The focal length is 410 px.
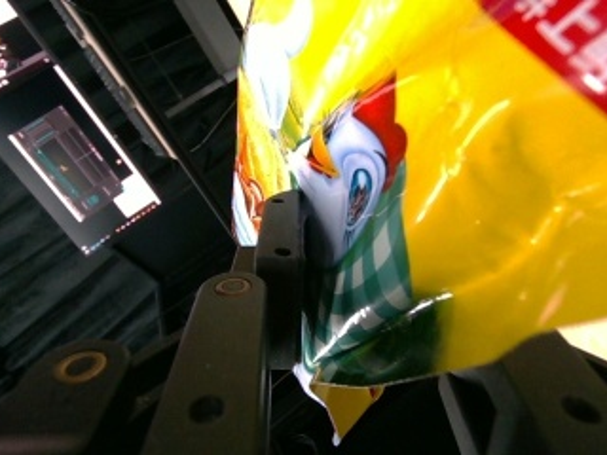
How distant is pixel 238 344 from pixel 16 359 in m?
2.81

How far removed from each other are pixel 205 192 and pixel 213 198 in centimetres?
2.9

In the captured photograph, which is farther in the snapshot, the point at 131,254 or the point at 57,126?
the point at 131,254

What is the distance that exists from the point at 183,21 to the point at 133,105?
782mm

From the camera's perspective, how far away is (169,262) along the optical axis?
2139 millimetres

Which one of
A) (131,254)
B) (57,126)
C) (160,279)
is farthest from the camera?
(160,279)

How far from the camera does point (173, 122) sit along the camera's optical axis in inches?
70.74

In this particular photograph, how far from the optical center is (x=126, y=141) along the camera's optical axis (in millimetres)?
1759

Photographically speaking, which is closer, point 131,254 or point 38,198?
point 38,198

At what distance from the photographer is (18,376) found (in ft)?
7.54

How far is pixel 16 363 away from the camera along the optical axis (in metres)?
2.28

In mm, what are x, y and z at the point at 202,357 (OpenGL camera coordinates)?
(-15, -19, -61)

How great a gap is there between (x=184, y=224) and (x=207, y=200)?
2.580 feet

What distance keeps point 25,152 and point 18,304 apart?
3.393 feet

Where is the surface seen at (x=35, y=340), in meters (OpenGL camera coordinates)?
(-1.490, -0.627, -2.296)

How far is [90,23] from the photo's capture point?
3.744 ft

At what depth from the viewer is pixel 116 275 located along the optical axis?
237.7cm

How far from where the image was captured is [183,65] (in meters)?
2.02

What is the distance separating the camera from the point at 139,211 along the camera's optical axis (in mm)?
1750

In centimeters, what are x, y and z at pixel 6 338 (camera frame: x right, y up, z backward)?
(-160.7, -60.2, -224.1)

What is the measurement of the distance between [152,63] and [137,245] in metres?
0.88

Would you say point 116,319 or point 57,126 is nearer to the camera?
point 57,126

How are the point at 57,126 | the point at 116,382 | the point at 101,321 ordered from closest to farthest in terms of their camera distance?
the point at 116,382 < the point at 57,126 < the point at 101,321
